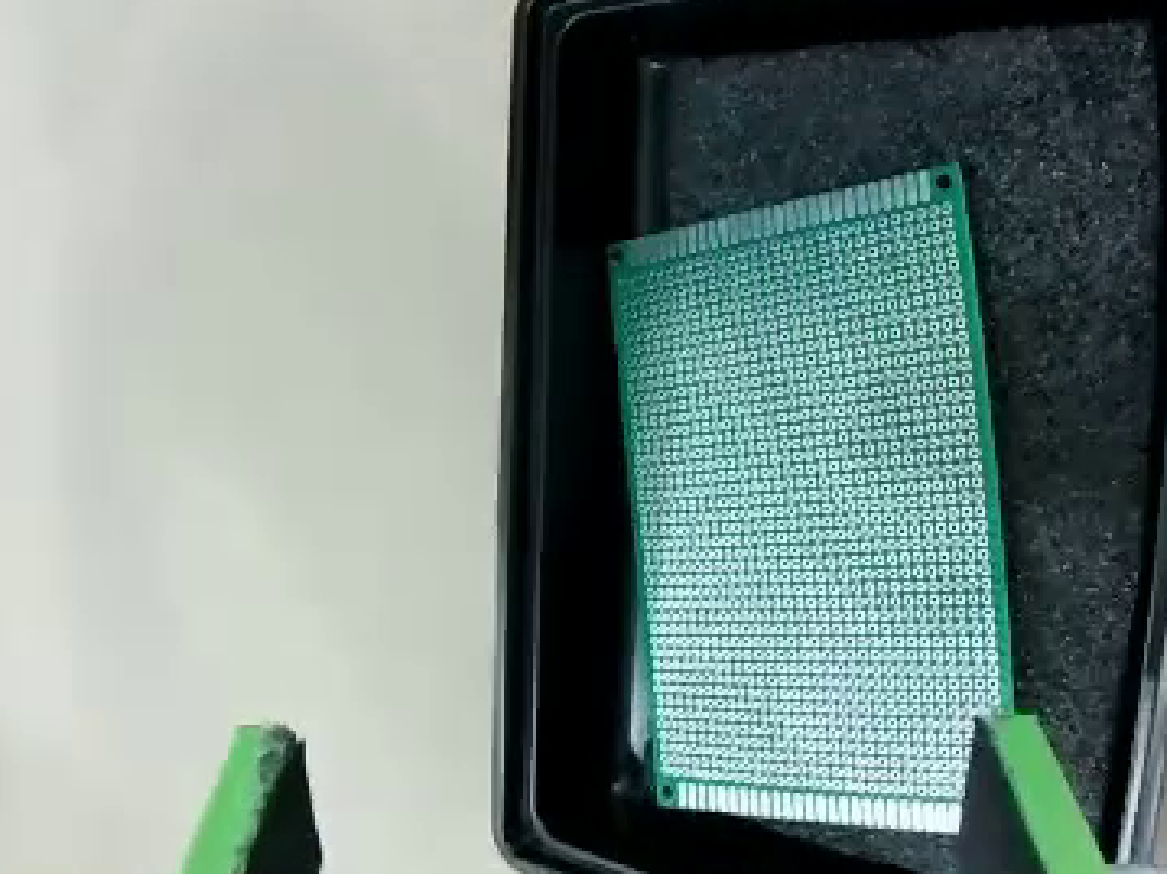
<question>Work out how long the PCB at pixel (817,511) is. Use a full sentence.</question>
<answer>Measured along its longest side, the PCB at pixel (817,511) is about 121 mm.</answer>
<question>What's the depth to the black tray at pixel (563,433)? Use a full sentence.</question>
<answer>The distance between the lens and the black tray at pixel (563,433) is 235 mm.</answer>
